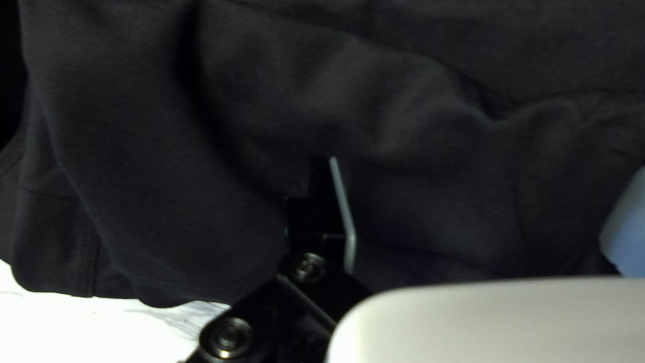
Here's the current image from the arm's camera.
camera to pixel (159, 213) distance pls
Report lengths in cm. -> roughly 16.0 cm
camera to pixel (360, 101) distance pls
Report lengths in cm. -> roughly 15.3 cm
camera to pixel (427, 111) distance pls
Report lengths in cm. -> roughly 14.8 cm
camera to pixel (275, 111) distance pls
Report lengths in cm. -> roughly 15.7 cm
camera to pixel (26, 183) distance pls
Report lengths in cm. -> roughly 17.6 cm
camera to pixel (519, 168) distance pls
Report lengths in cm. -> roughly 15.0 cm
